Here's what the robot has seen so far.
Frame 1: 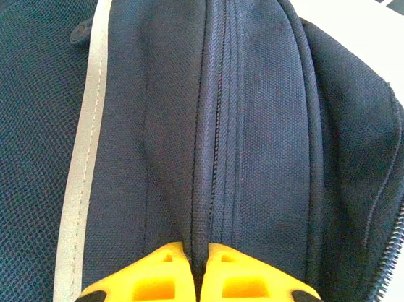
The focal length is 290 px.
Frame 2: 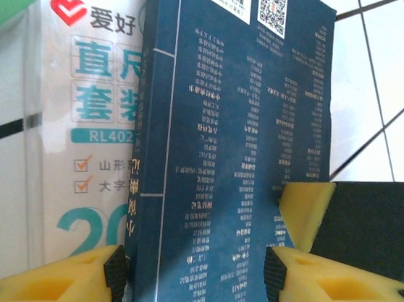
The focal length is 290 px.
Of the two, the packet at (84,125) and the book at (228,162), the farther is the book.
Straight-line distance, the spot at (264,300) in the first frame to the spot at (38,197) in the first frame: 4in.
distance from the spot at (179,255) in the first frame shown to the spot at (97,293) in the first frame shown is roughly 1in
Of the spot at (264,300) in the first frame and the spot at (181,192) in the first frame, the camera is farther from the spot at (181,192) in the first frame.
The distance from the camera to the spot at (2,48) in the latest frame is 3in.
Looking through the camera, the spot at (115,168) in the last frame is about 4in away.
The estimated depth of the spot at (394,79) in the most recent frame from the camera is 11in.
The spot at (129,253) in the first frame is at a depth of 4in.
